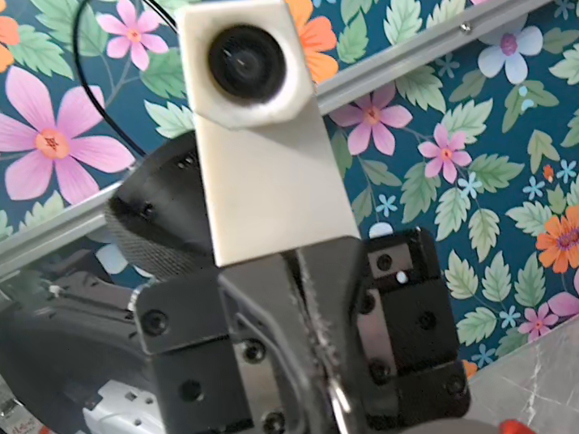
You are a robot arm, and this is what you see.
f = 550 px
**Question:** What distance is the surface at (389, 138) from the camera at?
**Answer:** 69.5 cm

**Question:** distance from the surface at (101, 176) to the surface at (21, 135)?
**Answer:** 7.7 cm

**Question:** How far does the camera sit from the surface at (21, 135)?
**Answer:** 70.0 cm

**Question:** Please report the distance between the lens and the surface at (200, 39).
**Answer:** 18.0 cm

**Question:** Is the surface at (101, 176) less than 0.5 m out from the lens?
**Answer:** nope

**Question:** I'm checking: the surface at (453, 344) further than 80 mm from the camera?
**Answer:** yep

